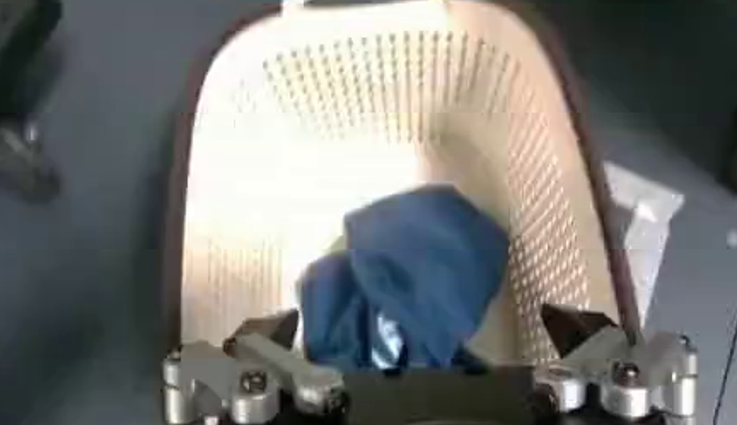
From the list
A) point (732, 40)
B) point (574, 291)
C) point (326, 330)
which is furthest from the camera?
point (732, 40)

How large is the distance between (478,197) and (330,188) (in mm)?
162

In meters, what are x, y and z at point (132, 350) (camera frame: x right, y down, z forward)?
(-0.244, 0.143, 0.604)

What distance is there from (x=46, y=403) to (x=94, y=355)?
60 millimetres

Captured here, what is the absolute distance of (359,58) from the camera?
0.514 m

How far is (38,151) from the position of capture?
0.641 metres

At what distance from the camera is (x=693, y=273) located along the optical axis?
0.580 metres

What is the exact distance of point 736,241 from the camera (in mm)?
588

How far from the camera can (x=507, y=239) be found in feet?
1.821

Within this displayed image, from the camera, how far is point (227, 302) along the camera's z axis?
468 mm

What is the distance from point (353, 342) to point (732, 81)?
564 millimetres

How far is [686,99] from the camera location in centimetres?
66.3

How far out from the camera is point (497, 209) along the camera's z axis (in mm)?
573

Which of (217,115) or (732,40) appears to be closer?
(217,115)

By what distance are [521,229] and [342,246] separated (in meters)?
0.193

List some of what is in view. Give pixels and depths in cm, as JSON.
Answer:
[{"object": "blue garment", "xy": [410, 277], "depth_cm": 51.8}]

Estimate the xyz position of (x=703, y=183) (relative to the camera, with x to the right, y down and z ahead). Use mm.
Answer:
(383, -33, 618)
